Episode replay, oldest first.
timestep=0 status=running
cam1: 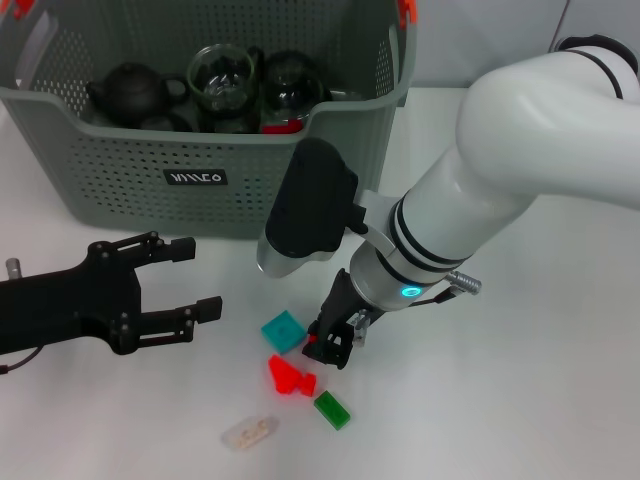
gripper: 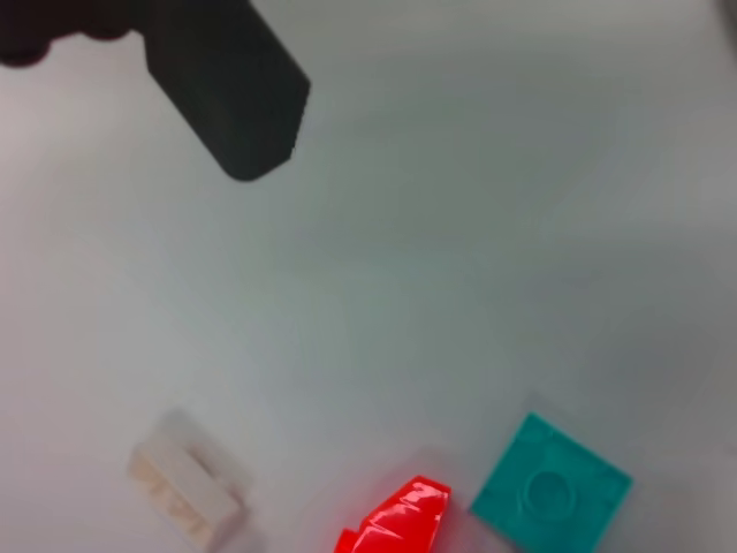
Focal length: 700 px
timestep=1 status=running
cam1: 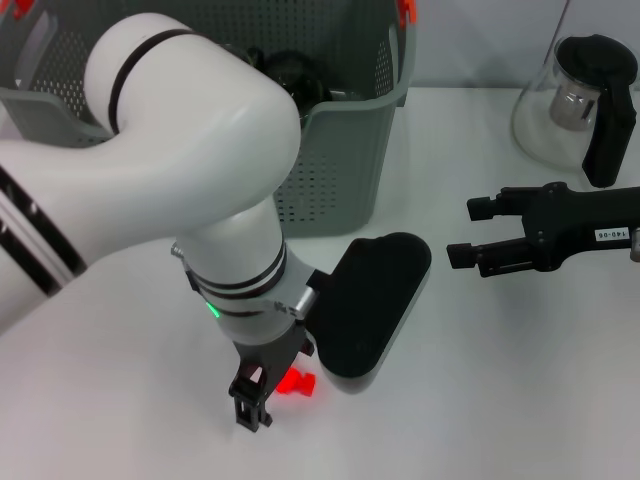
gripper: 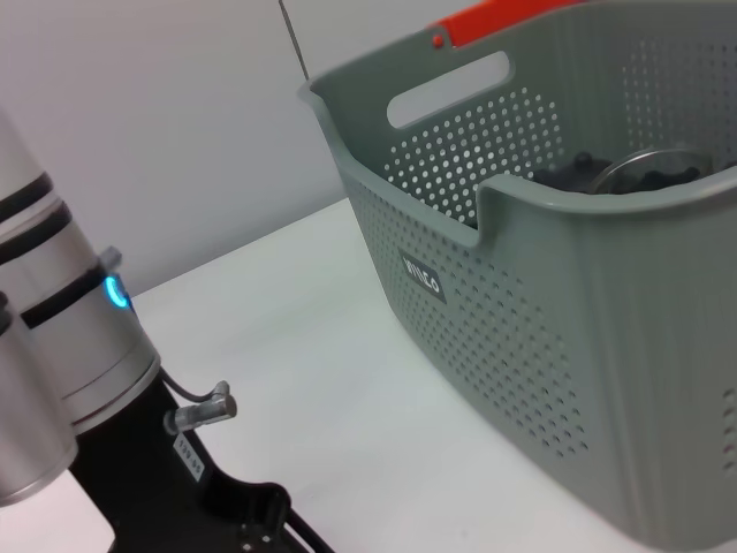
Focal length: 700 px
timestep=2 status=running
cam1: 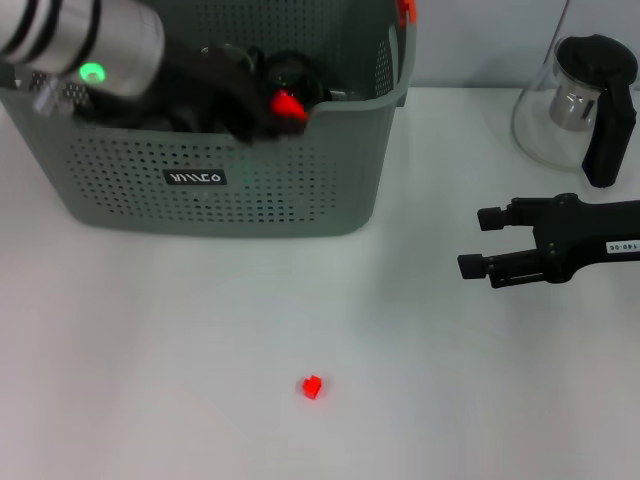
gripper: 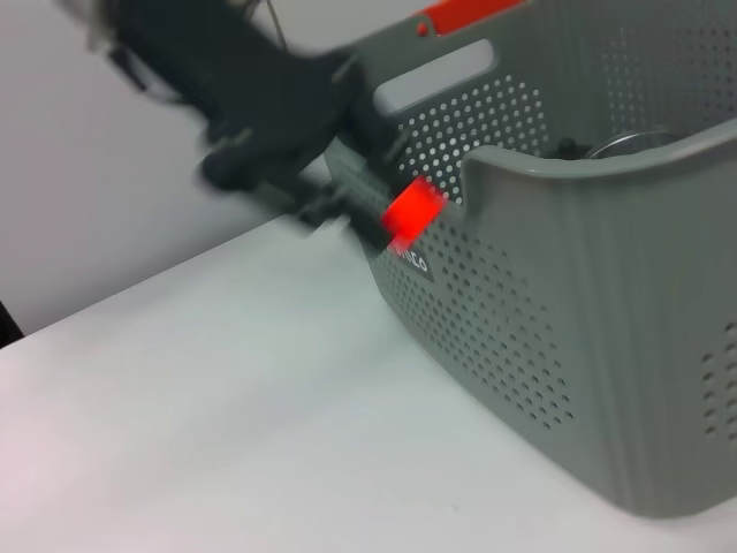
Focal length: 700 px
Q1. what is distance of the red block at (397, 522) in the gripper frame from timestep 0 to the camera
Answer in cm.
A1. Around 17.6cm.

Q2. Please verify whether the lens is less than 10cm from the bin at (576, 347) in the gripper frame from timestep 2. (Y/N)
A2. N.

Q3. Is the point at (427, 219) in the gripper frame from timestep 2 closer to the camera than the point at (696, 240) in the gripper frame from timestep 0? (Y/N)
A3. N.

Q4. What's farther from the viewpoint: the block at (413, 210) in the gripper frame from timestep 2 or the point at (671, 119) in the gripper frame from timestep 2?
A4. The point at (671, 119) in the gripper frame from timestep 2.

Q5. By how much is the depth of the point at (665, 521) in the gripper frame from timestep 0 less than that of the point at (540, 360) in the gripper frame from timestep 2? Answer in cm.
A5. 12.7cm.

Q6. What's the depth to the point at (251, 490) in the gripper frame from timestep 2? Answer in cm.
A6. Around 43.1cm.

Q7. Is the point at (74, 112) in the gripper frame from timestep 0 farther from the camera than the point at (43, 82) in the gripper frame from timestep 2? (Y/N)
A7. N.

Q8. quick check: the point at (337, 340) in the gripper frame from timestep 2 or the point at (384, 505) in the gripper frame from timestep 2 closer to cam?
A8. The point at (384, 505) in the gripper frame from timestep 2.

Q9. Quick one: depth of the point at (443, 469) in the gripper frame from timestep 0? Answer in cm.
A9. Around 19.3cm.

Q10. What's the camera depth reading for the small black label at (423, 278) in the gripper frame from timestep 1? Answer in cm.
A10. Around 39.6cm.

